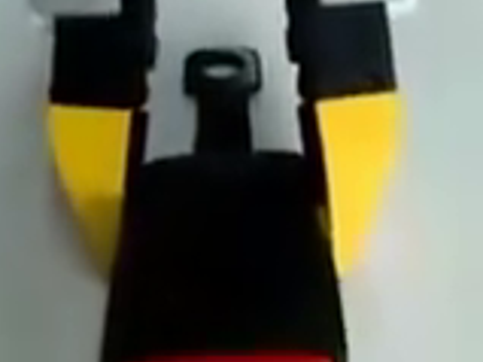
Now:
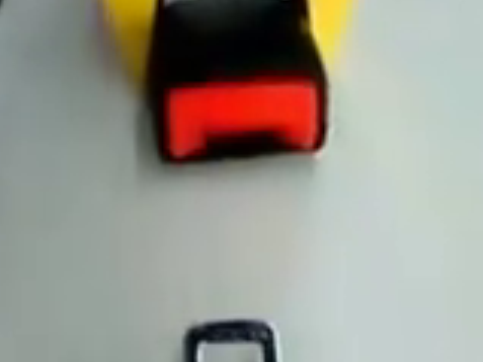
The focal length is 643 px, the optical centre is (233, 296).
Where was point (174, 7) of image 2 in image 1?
[154, 172]
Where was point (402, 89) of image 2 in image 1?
[448, 274]
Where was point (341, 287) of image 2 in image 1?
out of view
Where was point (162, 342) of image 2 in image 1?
out of view
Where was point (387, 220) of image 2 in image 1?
out of view
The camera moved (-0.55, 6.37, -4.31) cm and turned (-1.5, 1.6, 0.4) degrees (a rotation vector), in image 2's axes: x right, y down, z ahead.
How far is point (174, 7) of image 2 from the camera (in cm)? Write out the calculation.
Match in image 1: (154, 172)
Lens distortion: too large to triangulate
Estimated depth ≈ 20.2 cm
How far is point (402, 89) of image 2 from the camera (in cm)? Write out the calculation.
Match in image 1: (448, 274)
Lens distortion: too large to triangulate
Estimated depth ≈ 21.9 cm
